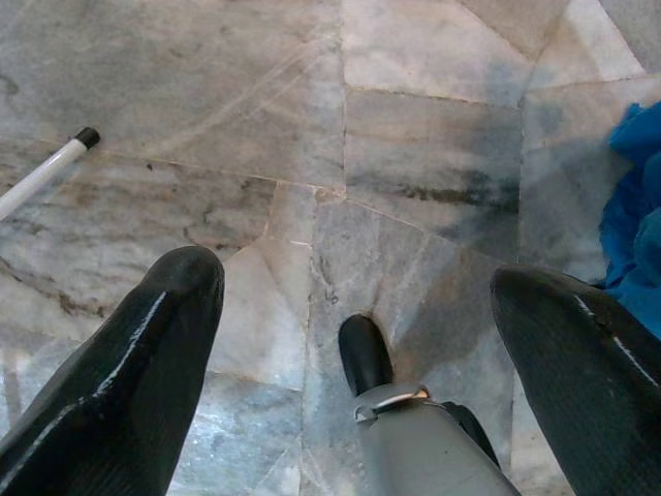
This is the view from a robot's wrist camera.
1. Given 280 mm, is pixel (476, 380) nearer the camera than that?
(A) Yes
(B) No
(B)
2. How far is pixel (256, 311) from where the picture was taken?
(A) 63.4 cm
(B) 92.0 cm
(A)
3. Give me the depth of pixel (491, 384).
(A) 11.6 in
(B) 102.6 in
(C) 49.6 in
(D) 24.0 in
(D)
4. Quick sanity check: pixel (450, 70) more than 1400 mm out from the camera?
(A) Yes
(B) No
(B)
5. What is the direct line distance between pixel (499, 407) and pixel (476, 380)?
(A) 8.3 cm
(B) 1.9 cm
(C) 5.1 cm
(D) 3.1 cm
(C)
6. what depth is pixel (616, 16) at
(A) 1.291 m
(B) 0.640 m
(B)
